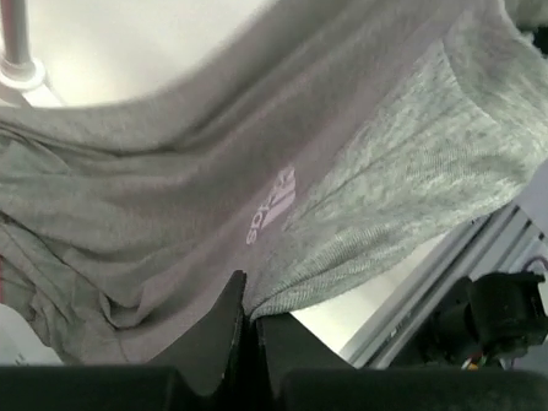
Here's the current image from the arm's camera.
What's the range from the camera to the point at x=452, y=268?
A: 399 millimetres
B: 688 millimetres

B: 688 millimetres

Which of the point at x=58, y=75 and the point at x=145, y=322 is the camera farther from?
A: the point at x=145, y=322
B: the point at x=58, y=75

B: the point at x=58, y=75

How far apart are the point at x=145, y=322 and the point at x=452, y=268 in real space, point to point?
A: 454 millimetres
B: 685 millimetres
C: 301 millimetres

A: 454 millimetres

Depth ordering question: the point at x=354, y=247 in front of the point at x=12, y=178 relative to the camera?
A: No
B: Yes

B: Yes

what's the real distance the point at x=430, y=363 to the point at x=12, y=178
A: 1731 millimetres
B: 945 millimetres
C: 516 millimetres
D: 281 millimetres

C: 516 millimetres

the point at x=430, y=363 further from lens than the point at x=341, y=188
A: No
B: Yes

B: Yes

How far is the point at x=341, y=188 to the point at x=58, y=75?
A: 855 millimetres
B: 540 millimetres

B: 540 millimetres

